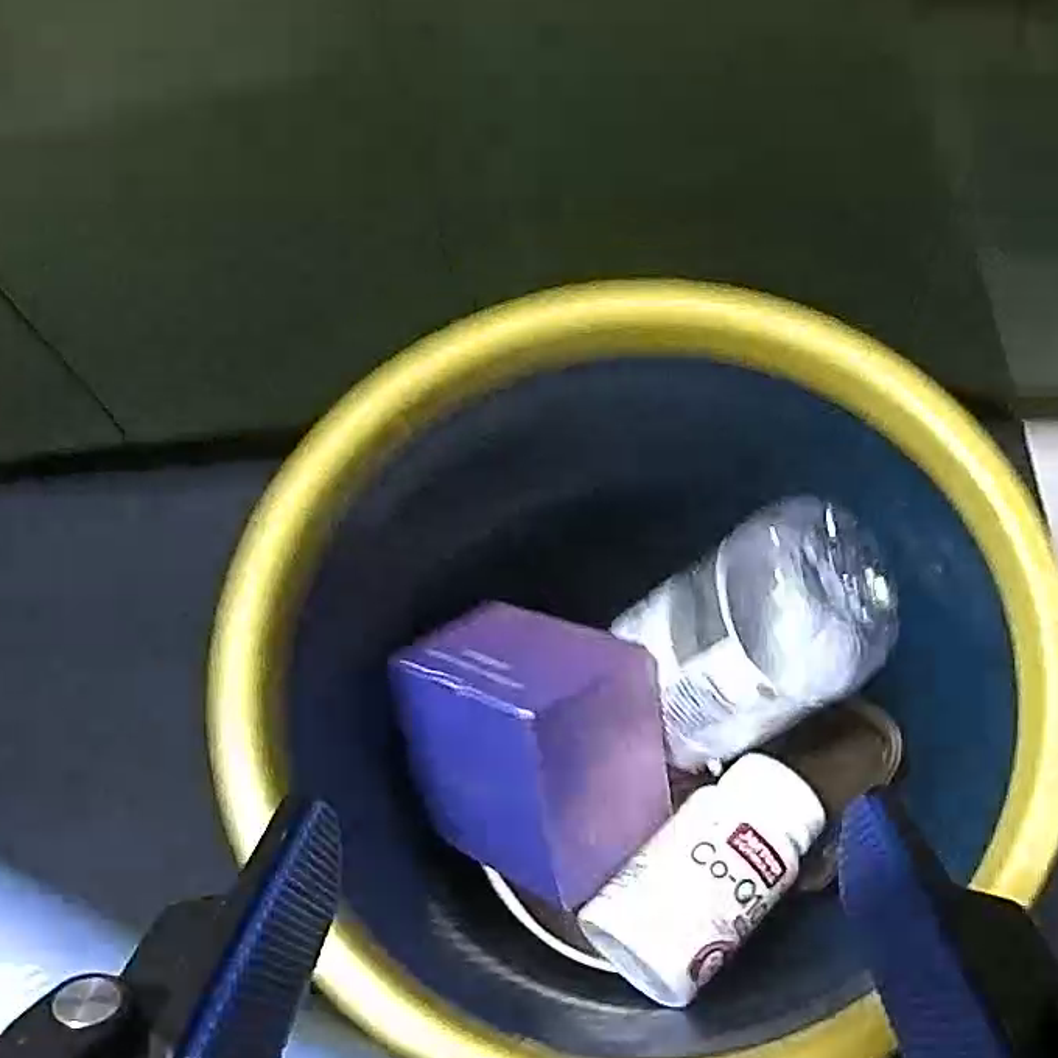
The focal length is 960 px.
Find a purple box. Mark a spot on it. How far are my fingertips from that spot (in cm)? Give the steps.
Where the fingertips would meet: pixel (574, 826), depth: about 13.1 cm
Purple box: pixel (529, 719), depth: about 27.2 cm
Forward = object depth - fingertip depth = 27.2 - 13.1 = 14.1 cm
Right of the fingertips: about -1.3 cm
Down from the fingertips: about 0.6 cm
Total distance = sqrt(forward^2 + right^2 + down^2) = sqrt(14.1^2 + (-1.3)^2 + 0.6^2) = 14.2 cm
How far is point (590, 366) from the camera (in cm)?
28.8
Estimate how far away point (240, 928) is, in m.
0.087
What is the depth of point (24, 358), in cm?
79.6
